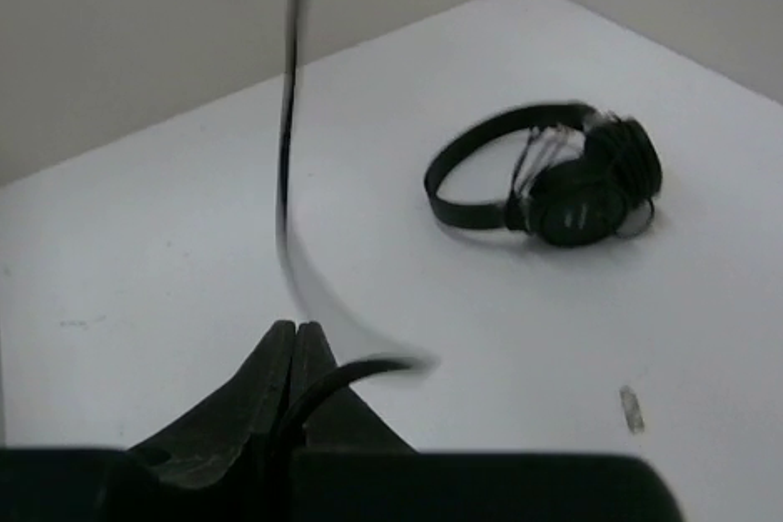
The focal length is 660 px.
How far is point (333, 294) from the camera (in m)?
0.51
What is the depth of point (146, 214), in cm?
63.1
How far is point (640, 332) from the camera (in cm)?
43.2
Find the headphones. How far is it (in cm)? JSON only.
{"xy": [576, 200], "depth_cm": 46.4}
